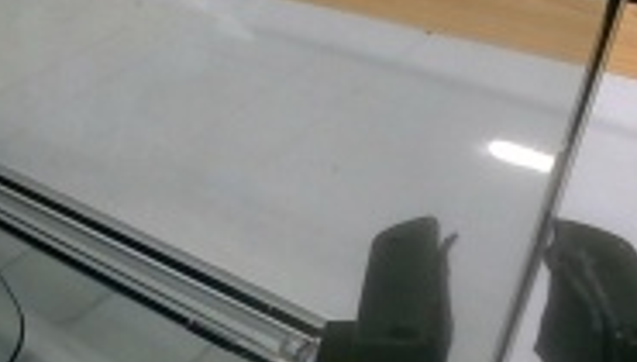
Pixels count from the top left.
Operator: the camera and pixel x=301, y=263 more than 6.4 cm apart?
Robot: Yes
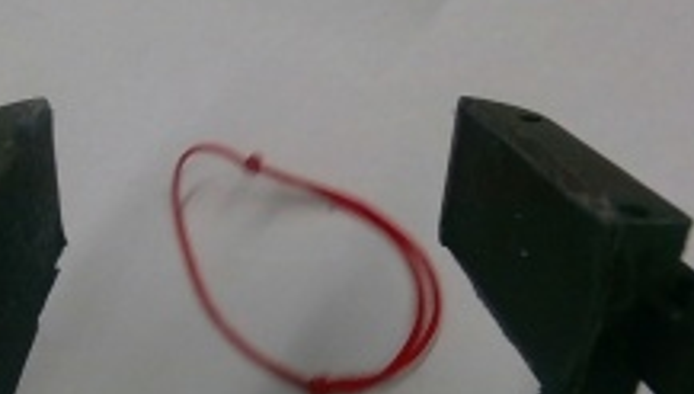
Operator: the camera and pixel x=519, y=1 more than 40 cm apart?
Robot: No
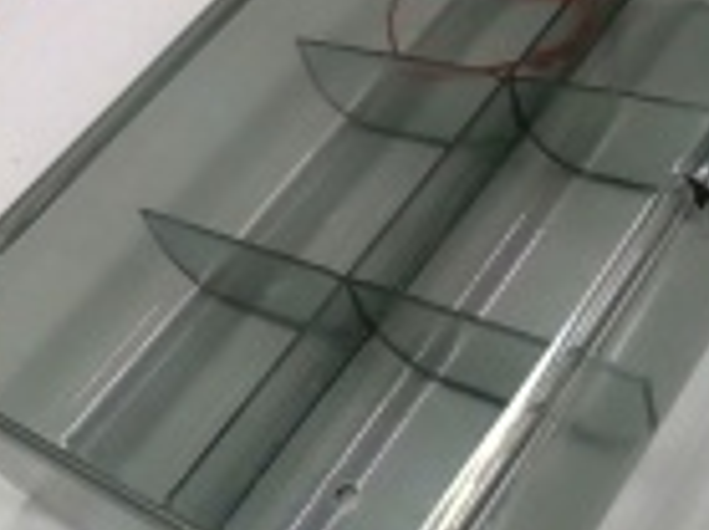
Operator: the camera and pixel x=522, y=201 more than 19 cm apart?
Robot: Yes
